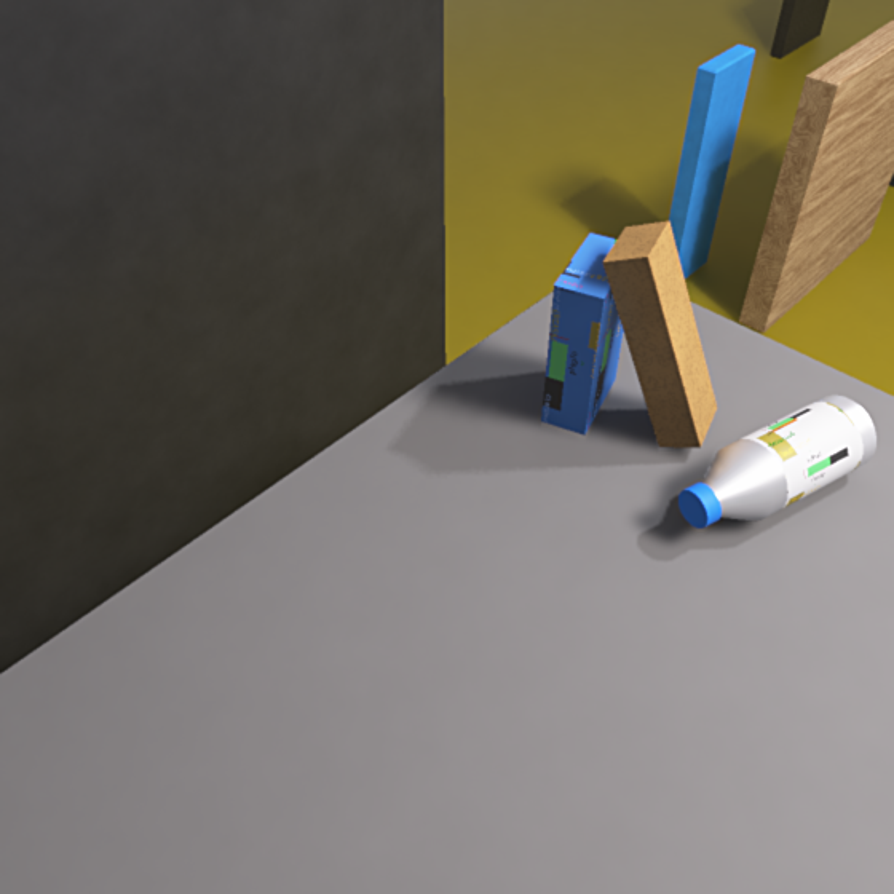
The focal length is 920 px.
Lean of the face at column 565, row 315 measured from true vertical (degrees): 0
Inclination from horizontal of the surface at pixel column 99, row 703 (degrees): 0
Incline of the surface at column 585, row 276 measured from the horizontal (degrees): 0
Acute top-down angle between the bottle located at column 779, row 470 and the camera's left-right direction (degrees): 31
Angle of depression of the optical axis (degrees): 45
